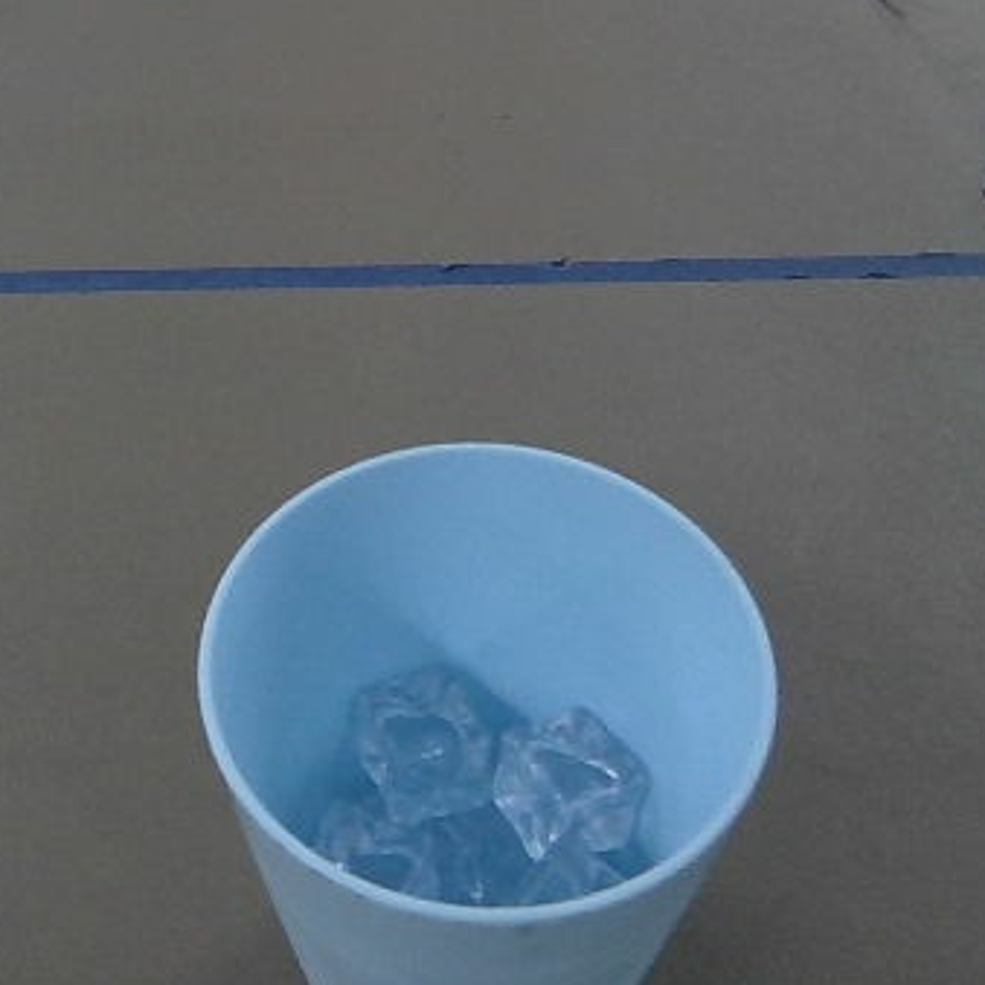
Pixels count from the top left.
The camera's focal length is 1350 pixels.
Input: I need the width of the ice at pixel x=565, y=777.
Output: around 2.5 cm
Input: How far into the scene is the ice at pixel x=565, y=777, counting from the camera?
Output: around 22.8 cm
